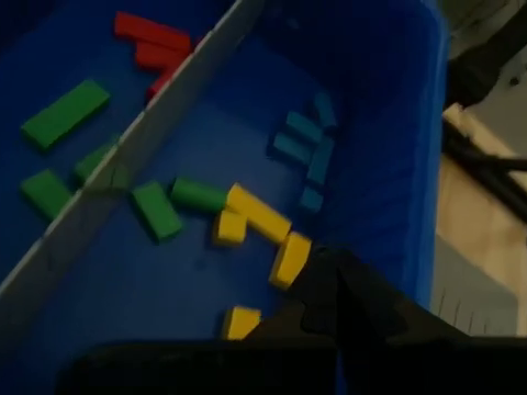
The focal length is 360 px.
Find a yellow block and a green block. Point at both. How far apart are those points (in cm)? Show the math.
Yellow block: at (269, 223), depth ≈ 43.2 cm
Green block: at (52, 124), depth ≈ 34.9 cm
Gap across the image ≈ 23.3 cm
Depth gap = 43.2 - 34.9 = 8.3 cm
Straight-line distance = √(gap across the image² + depth gap²) = √(23.3² + 8.3²) = 24.7 cm
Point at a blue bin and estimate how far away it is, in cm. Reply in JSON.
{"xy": [357, 49], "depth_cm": 49.2}
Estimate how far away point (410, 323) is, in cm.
6.2
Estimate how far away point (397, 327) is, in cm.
6.1
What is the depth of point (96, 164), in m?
0.347
